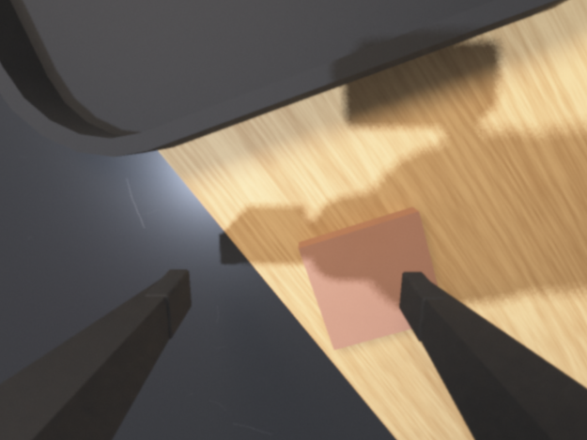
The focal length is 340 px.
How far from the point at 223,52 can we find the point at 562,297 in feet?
0.64

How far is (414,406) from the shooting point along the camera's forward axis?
183 millimetres

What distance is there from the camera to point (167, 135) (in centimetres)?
12.5

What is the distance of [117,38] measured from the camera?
0.453 feet

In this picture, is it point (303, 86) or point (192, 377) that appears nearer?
point (303, 86)

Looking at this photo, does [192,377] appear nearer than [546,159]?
No

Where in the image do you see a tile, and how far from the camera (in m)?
(365, 275), 0.155 m

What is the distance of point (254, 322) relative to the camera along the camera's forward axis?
0.567 ft

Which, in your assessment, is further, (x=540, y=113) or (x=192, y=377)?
(x=192, y=377)

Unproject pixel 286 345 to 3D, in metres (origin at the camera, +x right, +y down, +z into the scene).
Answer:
(-0.003, 0.065, 0.176)

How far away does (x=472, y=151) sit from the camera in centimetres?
14.9

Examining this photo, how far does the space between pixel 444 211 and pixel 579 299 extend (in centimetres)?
8.4

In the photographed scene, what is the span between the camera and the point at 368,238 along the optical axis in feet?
0.49

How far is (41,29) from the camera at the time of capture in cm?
13.8

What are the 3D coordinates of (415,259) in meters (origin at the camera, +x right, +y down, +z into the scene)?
(0.055, 0.018, 0.152)

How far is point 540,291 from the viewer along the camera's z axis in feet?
0.54

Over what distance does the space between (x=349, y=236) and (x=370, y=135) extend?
0.149 feet

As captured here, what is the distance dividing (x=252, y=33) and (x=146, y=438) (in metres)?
0.22
